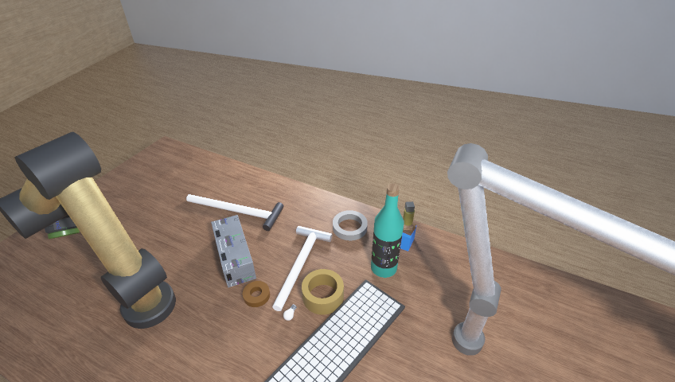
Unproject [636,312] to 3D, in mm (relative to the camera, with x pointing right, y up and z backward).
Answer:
(777, -316, -1031)

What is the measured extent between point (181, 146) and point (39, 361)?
0.90 meters

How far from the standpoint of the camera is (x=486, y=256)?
76.0 centimetres

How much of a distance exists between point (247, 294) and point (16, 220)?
0.53 m

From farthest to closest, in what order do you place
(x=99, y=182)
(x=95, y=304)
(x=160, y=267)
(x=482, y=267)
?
(x=99, y=182), (x=95, y=304), (x=160, y=267), (x=482, y=267)

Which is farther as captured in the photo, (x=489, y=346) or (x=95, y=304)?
(x=95, y=304)

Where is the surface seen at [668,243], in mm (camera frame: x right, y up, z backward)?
(454, -73, -545)

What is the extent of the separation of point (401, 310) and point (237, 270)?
446 mm

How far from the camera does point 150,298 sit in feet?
3.22

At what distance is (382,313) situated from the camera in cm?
101.0

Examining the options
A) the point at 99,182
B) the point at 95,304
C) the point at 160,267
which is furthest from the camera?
the point at 99,182

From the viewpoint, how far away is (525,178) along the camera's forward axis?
0.63 m

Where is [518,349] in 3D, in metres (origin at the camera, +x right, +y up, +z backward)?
(0.436, -0.382, -0.955)

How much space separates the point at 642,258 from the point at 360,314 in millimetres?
624

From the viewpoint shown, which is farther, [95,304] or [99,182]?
[99,182]

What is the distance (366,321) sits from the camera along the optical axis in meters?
1.00

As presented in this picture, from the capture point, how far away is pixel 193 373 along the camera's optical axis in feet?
3.00

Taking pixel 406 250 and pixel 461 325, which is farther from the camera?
pixel 406 250

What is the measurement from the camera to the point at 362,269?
113.9cm

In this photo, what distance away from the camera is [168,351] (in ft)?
3.13

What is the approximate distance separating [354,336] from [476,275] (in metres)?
0.35

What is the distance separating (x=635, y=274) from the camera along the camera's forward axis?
212.9cm

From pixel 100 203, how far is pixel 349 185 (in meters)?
1.95
